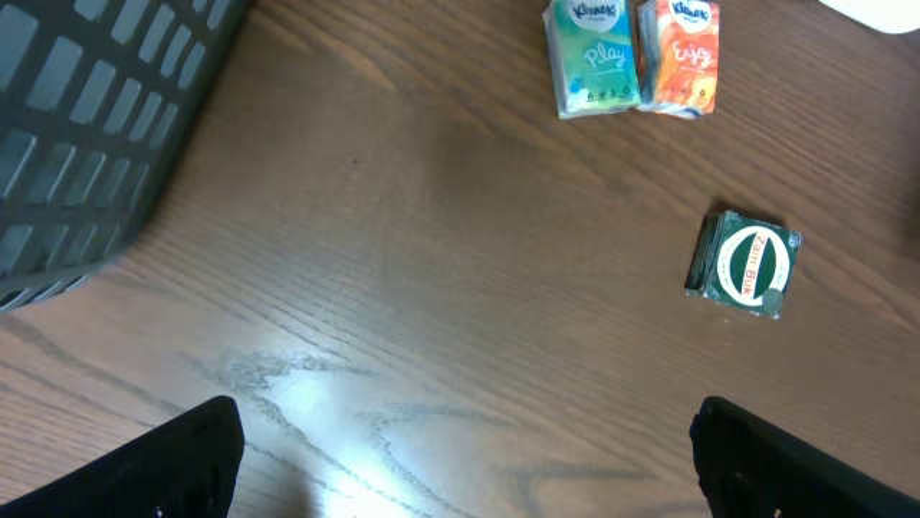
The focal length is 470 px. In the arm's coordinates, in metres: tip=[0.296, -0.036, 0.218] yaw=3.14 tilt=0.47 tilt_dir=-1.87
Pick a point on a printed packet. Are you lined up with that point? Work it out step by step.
Printed packet: pixel (679, 22)
Where the gripper would land: (413, 305)
Error right in the image ≈ 0.169 m
Error up in the image ≈ 0.188 m
Image right, in the arm's axes = (cos(yaw), sin(yaw)) = (cos(3.14), sin(3.14)) = (-1.000, 0.002)
Image up, in the arm's axes = (-sin(yaw), cos(yaw)) = (-0.002, -1.000)
Move = error right · image right + error up · image up = 0.169 · (-1.000, 0.002) + 0.188 · (-0.002, -1.000) = (-0.169, -0.188) m
New position = tip + move = (0.296, -0.036) + (-0.169, -0.188) = (0.127, -0.224) m
Length of the move = √((-0.169)² + (-0.188)²) = 0.253 m
Lined up (within 0.02 m)? 0.253 ≥ 0.02, so no
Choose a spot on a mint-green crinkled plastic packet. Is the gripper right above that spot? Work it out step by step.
Mint-green crinkled plastic packet: pixel (590, 28)
Where the gripper would land: (413, 305)
Error right in the image ≈ 0.110 m
Error up in the image ≈ 0.182 m
Image right, in the arm's axes = (cos(yaw), sin(yaw)) = (cos(3.14), sin(3.14)) = (-1.000, 0.002)
Image up, in the arm's axes = (-sin(yaw), cos(yaw)) = (-0.002, -1.000)
Move = error right · image right + error up · image up = 0.110 · (-1.000, 0.002) + 0.182 · (-0.002, -1.000) = (-0.110, -0.182) m
New position = tip + move = (0.296, -0.036) + (-0.110, -0.182) = (0.186, -0.218) m
Length of the move = √((-0.110)² + (-0.182)²) = 0.213 m
Lined up (within 0.02 m)? 0.213 ≥ 0.02, so no
